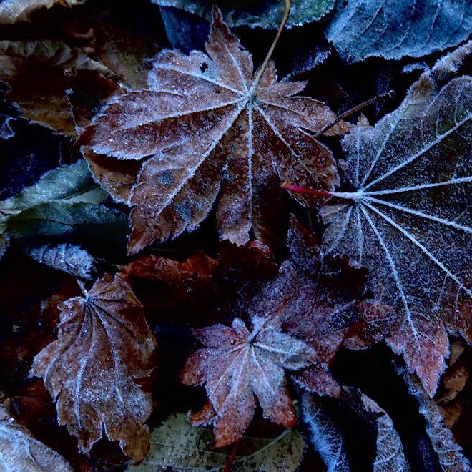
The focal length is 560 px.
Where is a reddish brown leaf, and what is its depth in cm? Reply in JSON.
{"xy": [213, 144], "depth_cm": 16.8}
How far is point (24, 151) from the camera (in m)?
0.19
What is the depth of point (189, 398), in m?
0.17
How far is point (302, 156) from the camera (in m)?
0.17
